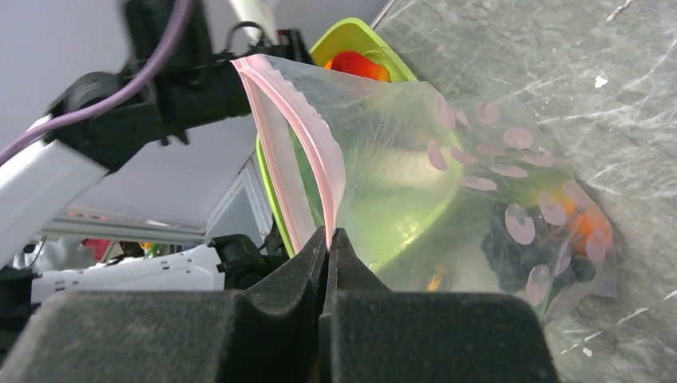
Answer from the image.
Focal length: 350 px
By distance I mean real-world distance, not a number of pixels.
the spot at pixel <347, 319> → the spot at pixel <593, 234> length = 35 centimeters
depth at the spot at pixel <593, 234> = 31 centimeters
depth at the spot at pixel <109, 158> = 30 centimeters
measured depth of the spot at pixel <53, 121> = 27 centimeters
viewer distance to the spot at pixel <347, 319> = 3 centimeters
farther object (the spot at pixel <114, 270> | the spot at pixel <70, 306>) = the spot at pixel <114, 270>
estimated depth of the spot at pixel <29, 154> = 28 centimeters
